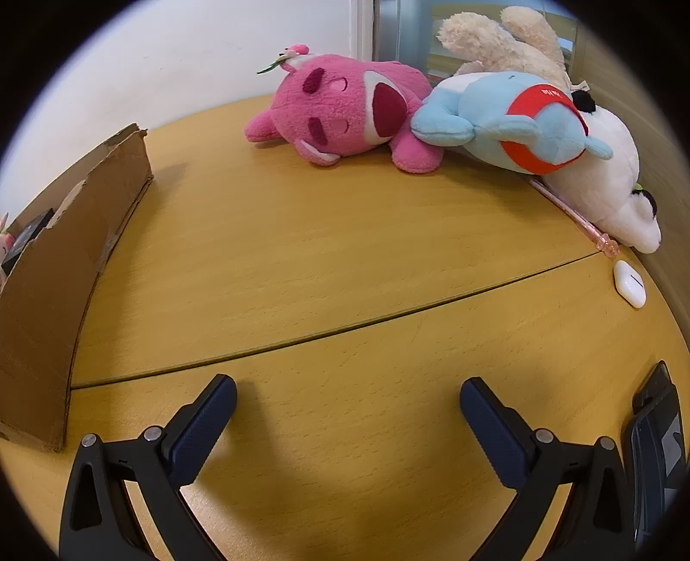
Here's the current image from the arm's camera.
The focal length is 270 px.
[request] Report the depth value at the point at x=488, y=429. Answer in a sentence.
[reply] The camera is 8.0 cm from the point at x=488, y=429.
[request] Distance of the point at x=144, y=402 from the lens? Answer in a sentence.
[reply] I'd say 10.5 cm.
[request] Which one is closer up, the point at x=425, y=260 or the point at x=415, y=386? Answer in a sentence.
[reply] The point at x=415, y=386 is the nearer one.
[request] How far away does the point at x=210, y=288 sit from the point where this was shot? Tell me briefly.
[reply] Depth: 15.1 cm.
